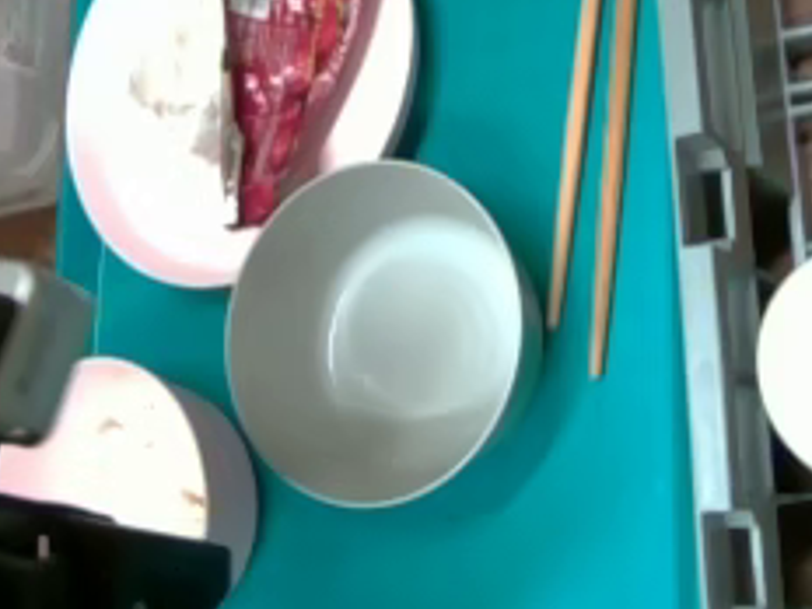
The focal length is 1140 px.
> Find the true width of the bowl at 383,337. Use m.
0.11 m
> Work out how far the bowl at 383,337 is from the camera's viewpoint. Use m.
0.44 m
